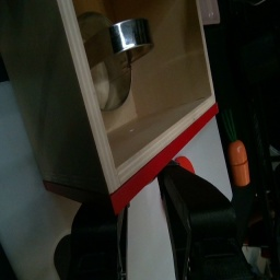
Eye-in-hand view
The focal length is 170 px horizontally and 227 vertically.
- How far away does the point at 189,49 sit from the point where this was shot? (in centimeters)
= 14.9
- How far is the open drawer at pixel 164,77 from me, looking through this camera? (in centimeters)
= 16.9
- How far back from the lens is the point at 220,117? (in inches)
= 13.5
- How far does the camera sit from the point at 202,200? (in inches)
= 3.1
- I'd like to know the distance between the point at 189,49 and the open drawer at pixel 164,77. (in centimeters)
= 3.0
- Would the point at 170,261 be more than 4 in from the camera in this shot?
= Yes.
